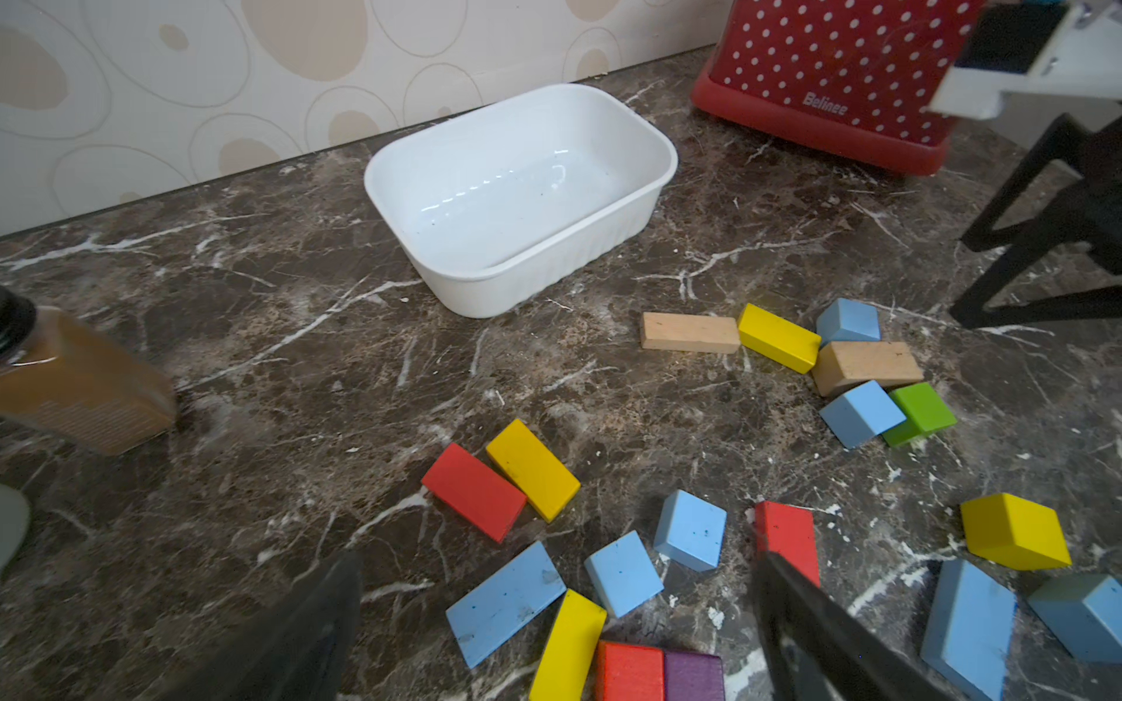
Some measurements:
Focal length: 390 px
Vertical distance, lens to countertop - 10.4 inches
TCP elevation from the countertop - 6.2 inches
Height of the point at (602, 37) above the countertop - 0.8 inches
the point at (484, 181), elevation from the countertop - 0.6 inches
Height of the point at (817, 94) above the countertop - 2.4 inches
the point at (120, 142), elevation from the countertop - 1.2 inches
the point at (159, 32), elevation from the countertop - 3.8 inches
